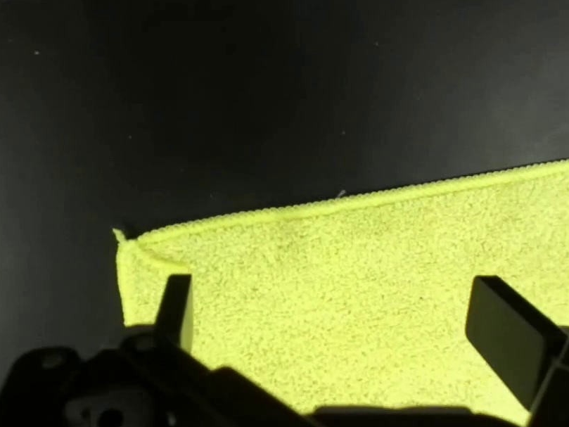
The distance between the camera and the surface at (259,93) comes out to 8.1 in.
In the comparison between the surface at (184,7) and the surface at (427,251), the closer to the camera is the surface at (184,7).
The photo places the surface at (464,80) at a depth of 8.5 in.
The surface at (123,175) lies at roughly 8.1 in from the camera.
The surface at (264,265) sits 8.7 in from the camera.
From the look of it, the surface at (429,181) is 8.9 in from the camera.
